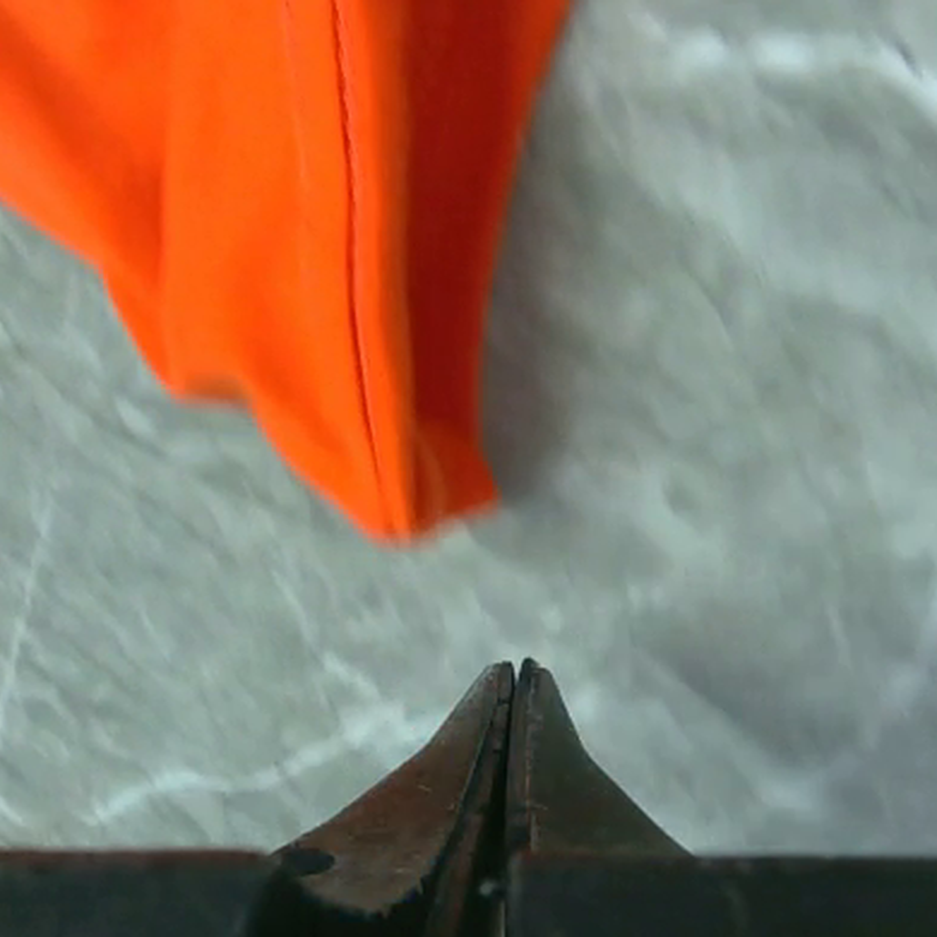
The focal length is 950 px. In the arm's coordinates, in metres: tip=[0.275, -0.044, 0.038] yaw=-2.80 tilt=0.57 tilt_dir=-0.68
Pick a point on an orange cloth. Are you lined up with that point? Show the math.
Orange cloth: pixel (277, 174)
Spot straight below the gripper: (574, 611)
Error right in the image ≈ -0.039 m
Error up in the image ≈ 0.075 m
Image right, in the arm's axes = (cos(yaw), sin(yaw)) = (cos(-2.80), sin(-2.80)) = (-0.942, -0.335)
Image up, in the arm's axes = (-sin(yaw), cos(yaw)) = (0.335, -0.942)
Move = error right × image right + error up × image up = -0.039 × (-0.942, -0.335) + 0.075 × (0.335, -0.942) = (0.062, -0.058) m
Goal = tip + move = (0.275, -0.044) + (0.062, -0.058) = (0.337, -0.102) m
Length of the move = √(0.062² + (-0.058)²) = 0.085 m
Lined up (within 0.02 m)? 0.085 ≥ 0.02, so no
